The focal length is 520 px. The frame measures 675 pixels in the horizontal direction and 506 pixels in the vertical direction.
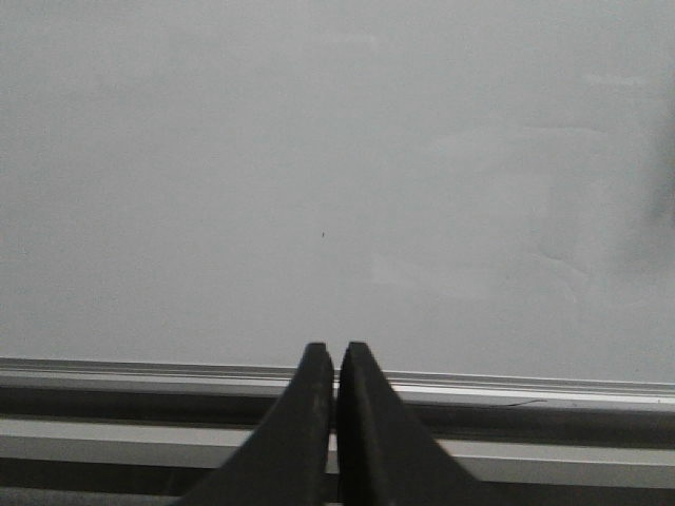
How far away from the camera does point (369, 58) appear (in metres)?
0.25

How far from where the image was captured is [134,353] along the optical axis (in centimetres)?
30.8

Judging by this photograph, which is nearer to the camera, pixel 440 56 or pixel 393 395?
pixel 393 395

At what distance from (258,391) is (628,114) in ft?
0.82

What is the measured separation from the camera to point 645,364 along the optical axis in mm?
300

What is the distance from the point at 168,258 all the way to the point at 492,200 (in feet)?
0.58

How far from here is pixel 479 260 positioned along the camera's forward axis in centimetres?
28.1

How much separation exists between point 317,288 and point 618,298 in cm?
16.4

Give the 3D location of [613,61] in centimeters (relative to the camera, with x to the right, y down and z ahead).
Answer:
(12.8, -7.9, 24.5)

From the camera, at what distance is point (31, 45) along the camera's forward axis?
25.1 cm

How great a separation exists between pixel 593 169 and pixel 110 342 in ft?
0.92

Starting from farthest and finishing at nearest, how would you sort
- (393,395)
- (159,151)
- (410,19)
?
1. (159,151)
2. (410,19)
3. (393,395)

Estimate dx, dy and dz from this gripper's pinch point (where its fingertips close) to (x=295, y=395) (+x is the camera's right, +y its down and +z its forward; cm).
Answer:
(-0.7, -0.6, -2.9)

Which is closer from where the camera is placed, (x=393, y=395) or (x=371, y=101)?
(x=393, y=395)

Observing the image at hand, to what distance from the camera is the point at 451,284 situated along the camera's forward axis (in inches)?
11.26

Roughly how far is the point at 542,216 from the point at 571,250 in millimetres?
25

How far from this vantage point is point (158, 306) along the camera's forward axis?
0.972ft

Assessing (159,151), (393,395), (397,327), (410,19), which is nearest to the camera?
(393,395)

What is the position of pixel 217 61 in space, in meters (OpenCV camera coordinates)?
(-0.058, -0.082, 0.250)

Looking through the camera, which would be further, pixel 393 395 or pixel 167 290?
pixel 167 290

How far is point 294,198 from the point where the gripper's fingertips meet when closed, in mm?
165

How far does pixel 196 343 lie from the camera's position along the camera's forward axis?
0.999ft

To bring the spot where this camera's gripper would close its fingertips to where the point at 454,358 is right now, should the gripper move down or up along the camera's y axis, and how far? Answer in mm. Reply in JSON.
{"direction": "down", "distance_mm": 41}

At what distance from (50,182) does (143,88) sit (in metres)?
0.07

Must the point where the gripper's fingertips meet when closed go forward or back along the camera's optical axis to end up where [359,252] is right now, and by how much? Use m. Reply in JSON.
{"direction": "forward", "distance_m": 0.165}

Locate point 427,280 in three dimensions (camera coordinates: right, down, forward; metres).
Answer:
(0.049, 0.027, 0.286)

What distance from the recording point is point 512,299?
28.8 cm
